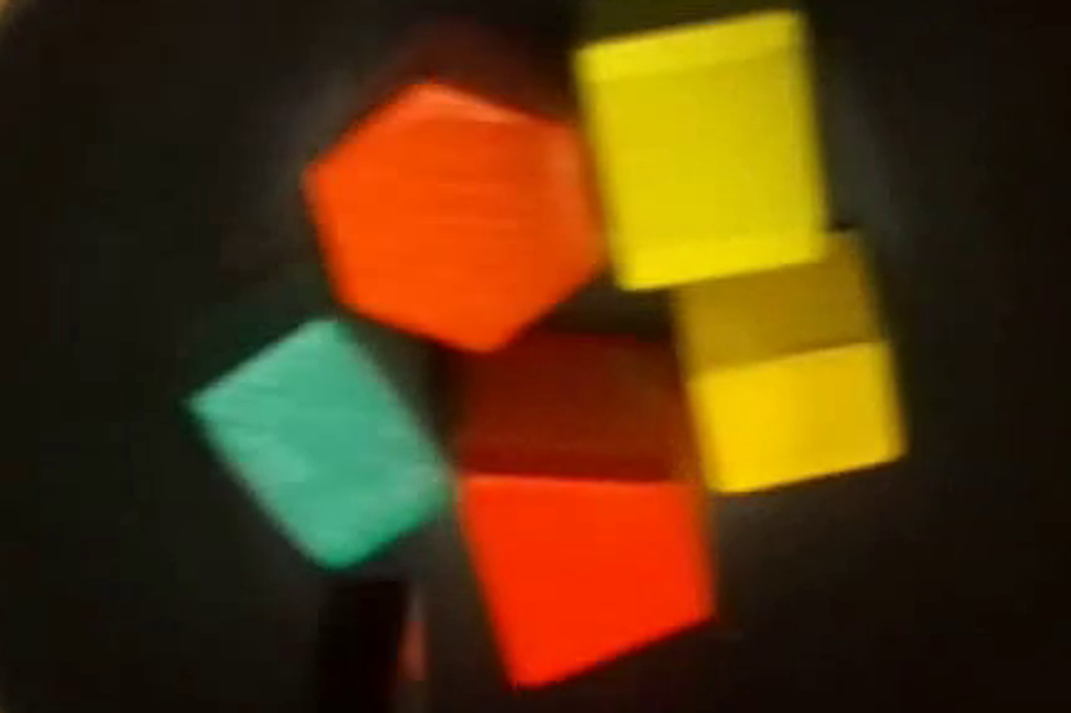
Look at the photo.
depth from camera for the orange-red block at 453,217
around 24.3 cm
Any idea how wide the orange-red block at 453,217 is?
around 4.0 cm
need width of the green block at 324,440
around 2.7 cm
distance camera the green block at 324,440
around 25.6 cm
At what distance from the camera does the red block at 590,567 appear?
around 25.5 cm
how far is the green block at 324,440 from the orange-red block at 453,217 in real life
around 3.8 cm
